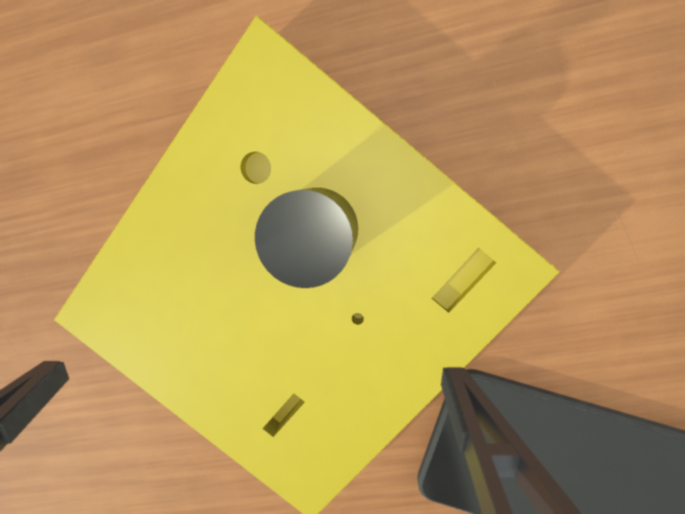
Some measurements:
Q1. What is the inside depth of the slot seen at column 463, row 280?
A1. Roughly 0.5 centimetres

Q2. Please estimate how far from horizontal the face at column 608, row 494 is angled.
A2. Roughly 0 degrees

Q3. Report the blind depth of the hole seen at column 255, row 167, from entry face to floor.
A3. Roughly 0.6 centimetres

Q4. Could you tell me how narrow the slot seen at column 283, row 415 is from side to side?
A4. Roughly 0.7 centimetres

